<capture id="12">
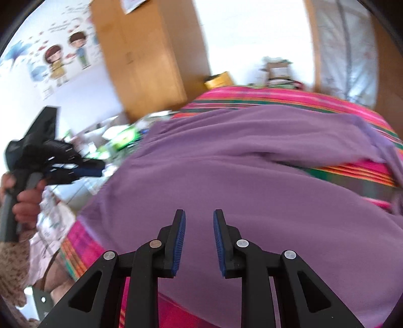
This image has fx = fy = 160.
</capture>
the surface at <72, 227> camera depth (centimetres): 20.7
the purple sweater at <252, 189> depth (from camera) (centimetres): 16.7
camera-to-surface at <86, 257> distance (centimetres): 15.8
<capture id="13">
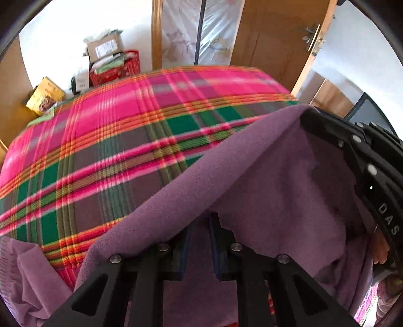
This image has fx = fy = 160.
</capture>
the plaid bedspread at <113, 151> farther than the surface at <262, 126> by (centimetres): 7.3
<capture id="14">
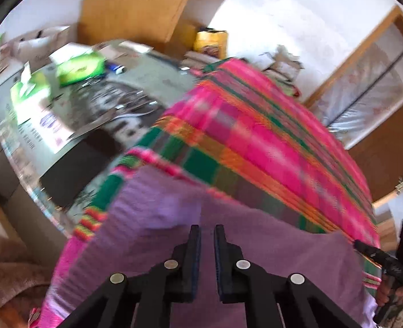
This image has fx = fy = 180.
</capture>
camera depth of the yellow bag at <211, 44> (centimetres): 101.6
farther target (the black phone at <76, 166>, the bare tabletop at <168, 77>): bare tabletop
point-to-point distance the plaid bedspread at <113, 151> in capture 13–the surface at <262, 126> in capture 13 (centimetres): 16.5
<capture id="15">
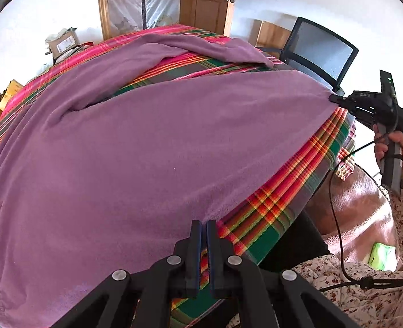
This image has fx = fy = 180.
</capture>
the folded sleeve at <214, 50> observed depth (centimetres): 32.0
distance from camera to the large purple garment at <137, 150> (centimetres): 16.7
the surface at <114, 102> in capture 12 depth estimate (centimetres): 130.4
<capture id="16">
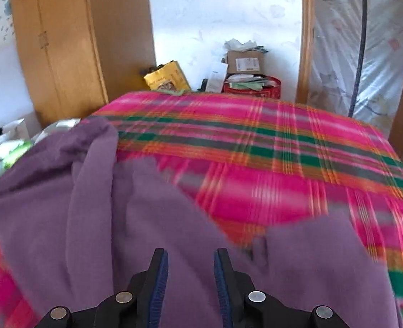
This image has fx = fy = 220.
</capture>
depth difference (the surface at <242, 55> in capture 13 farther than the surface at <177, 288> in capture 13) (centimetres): 95.0
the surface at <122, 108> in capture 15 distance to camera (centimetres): 19.3
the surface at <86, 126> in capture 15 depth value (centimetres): 17.7
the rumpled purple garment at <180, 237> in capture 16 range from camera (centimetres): 19.3
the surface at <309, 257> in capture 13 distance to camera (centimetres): 12.0
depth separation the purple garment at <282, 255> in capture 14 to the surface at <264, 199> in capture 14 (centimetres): 6.0
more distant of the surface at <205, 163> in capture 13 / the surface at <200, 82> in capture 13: surface at <200, 82> in capture 13
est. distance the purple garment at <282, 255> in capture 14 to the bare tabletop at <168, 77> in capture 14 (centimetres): 52.3
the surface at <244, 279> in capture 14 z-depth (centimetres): 6.4
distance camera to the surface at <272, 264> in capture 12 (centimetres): 6.2
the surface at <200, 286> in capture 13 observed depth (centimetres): 10.8
